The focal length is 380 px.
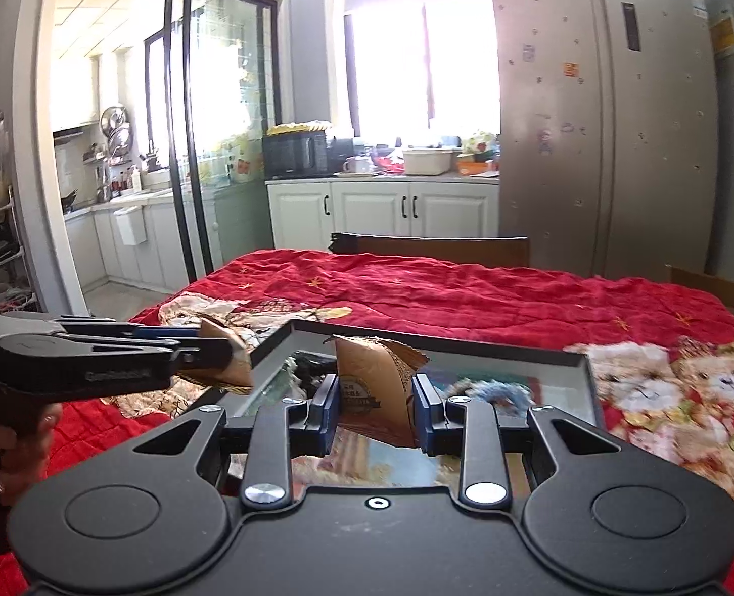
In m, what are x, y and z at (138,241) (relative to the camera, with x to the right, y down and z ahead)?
(-1.798, -0.438, 2.544)

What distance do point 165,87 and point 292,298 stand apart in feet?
5.487

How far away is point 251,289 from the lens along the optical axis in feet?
2.024

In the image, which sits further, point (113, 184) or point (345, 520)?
point (113, 184)

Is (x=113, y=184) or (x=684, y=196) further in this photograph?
(x=113, y=184)

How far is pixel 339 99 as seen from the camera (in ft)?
7.106

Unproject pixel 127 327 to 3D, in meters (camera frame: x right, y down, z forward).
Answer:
(-0.157, 0.020, 0.211)

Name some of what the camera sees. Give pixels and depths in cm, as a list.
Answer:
- red teddy-bear quilt (479, 292): 54.3 cm

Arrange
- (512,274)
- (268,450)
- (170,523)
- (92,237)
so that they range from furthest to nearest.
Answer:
(92,237) → (512,274) → (268,450) → (170,523)

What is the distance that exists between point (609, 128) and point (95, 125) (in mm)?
4312

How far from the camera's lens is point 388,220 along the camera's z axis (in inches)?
75.86

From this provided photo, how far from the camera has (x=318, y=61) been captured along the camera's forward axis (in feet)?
6.873

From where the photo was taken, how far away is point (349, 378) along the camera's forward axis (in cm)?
13.5

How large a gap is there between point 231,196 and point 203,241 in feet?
1.172

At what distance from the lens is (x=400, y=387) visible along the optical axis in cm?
13.2

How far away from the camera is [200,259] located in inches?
76.56

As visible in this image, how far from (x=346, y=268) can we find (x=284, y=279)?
11.1 centimetres

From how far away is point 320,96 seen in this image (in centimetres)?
218.5
